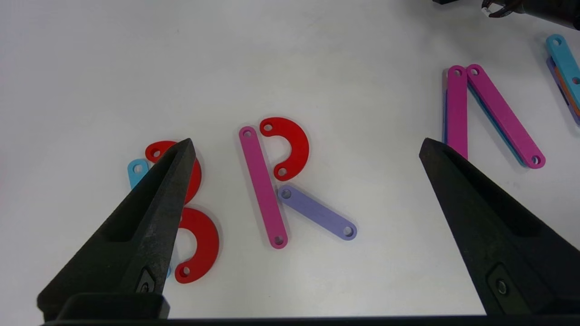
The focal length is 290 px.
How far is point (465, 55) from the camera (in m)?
0.341
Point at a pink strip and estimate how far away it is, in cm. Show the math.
Location: (248, 136)
Endpoints: (246, 127), (281, 248)
Size in pixels = √((281 - 246)² + (248 - 127)²) = 126 px
Physical size ≈ 13.1 cm
Distance = focal length × physical size / size in pixels = 290 × 13.1 / 126 = 30.2 cm
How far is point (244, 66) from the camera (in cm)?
33.5
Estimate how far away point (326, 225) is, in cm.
28.9
